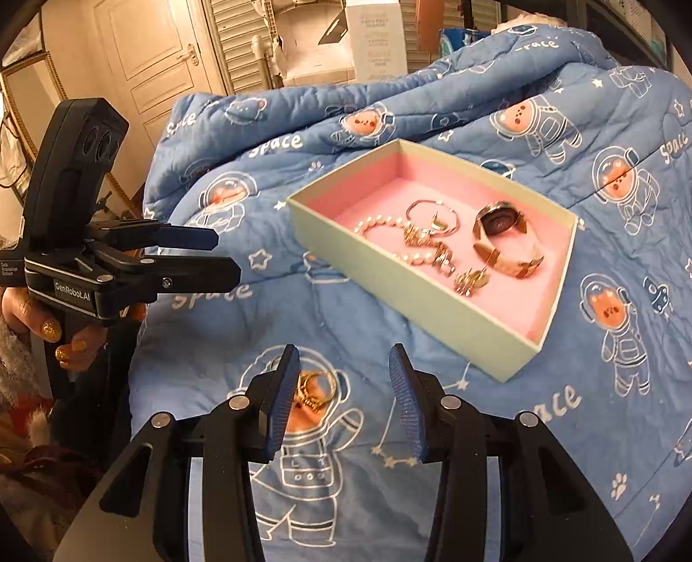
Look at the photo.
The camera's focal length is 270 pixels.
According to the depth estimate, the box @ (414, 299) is 159mm from the camera.
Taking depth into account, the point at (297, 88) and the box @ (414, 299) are 323mm apart.
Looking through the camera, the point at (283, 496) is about 110mm away.
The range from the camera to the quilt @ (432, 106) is 273mm.
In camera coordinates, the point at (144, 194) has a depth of 314mm.
